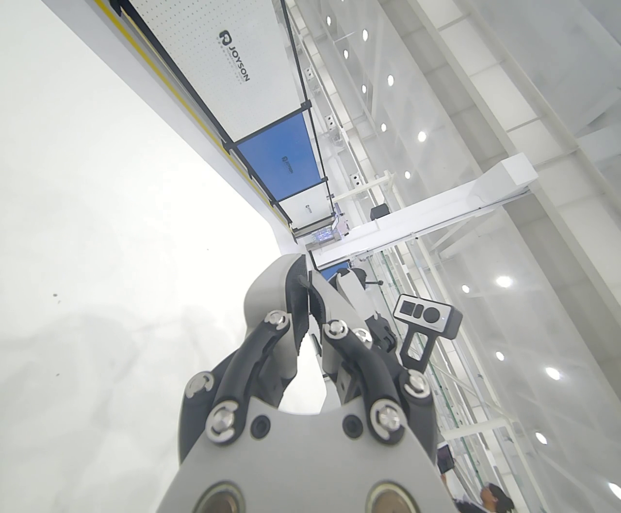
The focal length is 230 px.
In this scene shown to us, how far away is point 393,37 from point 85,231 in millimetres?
5127

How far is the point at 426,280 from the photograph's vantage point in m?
4.443

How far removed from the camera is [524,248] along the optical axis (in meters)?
2.601

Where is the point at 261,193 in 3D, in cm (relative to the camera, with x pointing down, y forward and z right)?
(-94.5, 273.5, -53.0)

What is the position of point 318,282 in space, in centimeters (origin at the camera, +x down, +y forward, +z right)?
(0.7, 12.1, 0.8)

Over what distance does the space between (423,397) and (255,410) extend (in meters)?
0.051

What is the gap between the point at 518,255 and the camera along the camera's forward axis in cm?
269.9

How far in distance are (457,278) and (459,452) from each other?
3.443m

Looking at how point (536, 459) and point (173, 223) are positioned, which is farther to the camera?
point (536, 459)

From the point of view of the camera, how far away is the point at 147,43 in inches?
52.07

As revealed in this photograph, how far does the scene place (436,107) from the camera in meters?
3.081

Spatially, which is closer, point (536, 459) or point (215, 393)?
point (215, 393)

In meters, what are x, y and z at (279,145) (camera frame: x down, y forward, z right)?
(-1.234, 2.181, -0.241)

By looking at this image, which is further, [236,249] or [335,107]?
[335,107]

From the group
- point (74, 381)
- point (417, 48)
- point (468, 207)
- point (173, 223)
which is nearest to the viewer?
point (74, 381)

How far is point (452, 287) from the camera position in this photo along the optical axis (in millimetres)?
4107

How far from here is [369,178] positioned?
4962 millimetres

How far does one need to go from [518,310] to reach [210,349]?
4057mm

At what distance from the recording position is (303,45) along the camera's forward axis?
453.7 centimetres

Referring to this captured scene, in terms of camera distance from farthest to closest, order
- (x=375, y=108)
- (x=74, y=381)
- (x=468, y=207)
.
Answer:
(x=375, y=108) → (x=468, y=207) → (x=74, y=381)

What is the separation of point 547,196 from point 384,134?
3271 mm

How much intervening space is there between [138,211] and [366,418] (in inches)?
11.23

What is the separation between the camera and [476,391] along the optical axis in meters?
4.047
